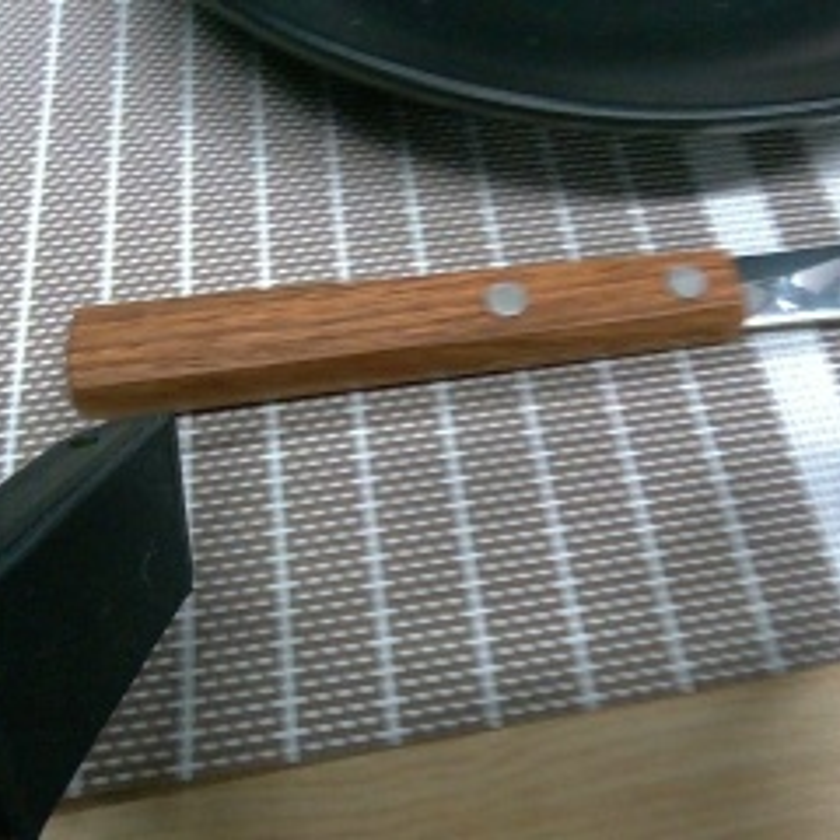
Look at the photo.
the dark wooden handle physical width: 0.6 inches
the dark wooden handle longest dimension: 3.8 inches
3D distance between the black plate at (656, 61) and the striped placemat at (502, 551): 3.2 inches
